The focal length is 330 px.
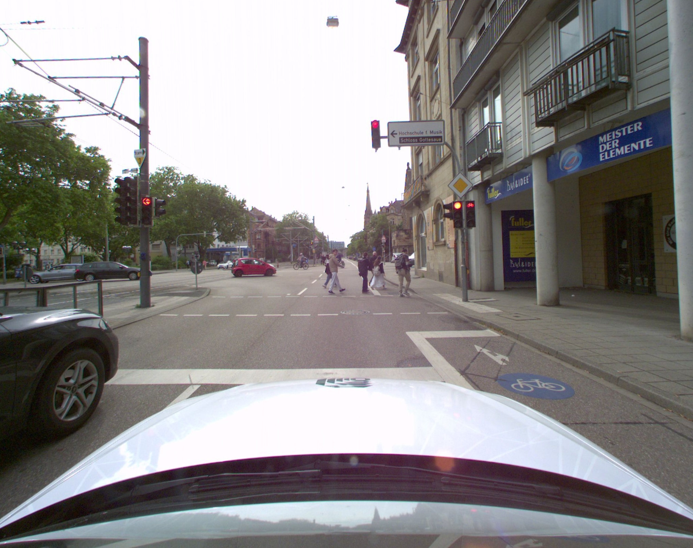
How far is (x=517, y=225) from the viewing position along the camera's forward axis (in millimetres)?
12557

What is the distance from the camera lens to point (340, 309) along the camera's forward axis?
9230 millimetres

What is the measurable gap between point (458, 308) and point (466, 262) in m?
4.57

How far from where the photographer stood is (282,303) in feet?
34.4

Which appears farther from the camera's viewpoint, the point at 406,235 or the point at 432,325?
the point at 406,235

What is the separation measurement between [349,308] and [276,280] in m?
12.7

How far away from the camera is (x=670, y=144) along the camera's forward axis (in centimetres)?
518

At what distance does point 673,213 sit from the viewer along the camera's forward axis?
518 cm

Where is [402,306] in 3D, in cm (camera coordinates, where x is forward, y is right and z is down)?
(957, 158, 90)

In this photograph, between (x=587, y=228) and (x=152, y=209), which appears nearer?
(x=152, y=209)

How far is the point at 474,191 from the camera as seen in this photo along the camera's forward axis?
12.5 m

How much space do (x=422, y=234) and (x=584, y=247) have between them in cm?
916

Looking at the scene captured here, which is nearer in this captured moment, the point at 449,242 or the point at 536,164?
the point at 536,164

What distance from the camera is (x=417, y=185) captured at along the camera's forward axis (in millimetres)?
18321

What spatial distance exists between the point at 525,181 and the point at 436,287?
5707 millimetres

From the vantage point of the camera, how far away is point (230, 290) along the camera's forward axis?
15427 millimetres

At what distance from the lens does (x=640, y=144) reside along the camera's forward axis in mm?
6166

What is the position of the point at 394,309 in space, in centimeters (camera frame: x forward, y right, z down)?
(914, 129, 93)

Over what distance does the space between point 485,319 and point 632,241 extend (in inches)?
296

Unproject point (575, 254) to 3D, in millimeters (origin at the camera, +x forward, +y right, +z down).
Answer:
(12574, 8498, -757)

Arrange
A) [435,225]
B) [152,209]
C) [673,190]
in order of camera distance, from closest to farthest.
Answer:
1. [673,190]
2. [152,209]
3. [435,225]

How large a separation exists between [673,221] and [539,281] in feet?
12.5

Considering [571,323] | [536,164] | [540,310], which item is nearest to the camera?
[571,323]
